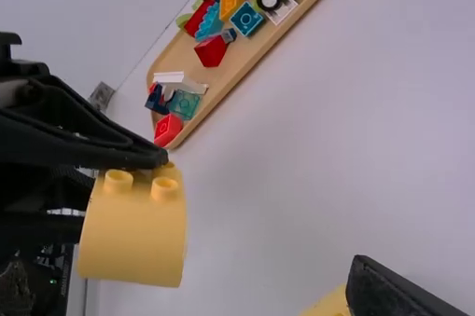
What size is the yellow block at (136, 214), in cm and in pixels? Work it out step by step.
True size: about 3.7 cm
Endpoints: (129, 281), (141, 172)
Apparent size = sqrt((141 - 129)^2 + (281 - 172)^2) = 110 px
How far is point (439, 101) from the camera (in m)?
0.237
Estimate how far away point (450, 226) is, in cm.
19.8
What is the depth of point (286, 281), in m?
0.261
